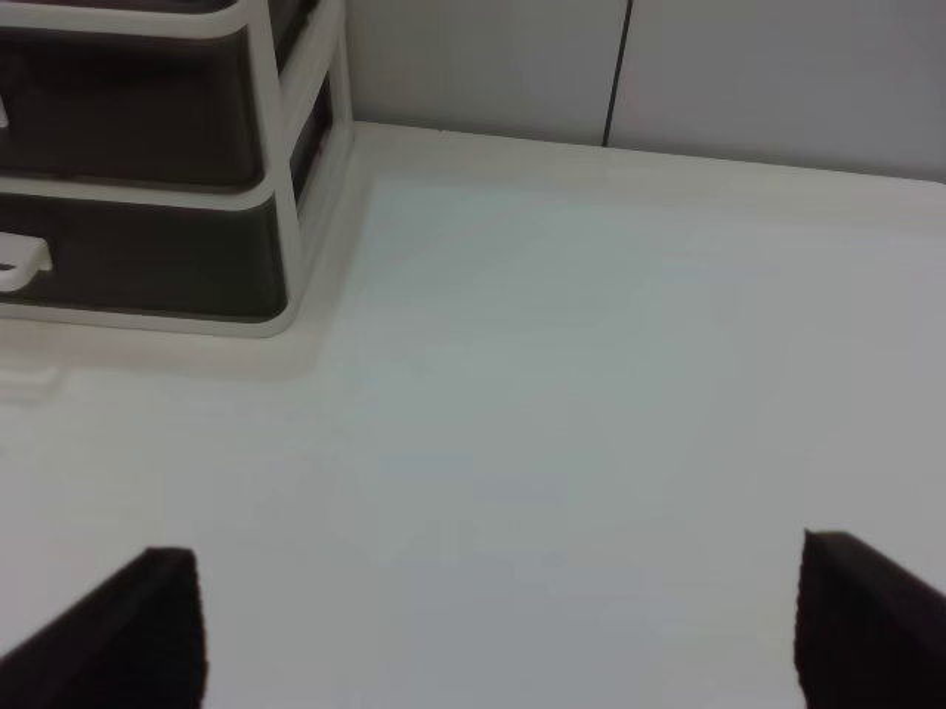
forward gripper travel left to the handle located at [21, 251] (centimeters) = 33.6
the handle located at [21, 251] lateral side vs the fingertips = left
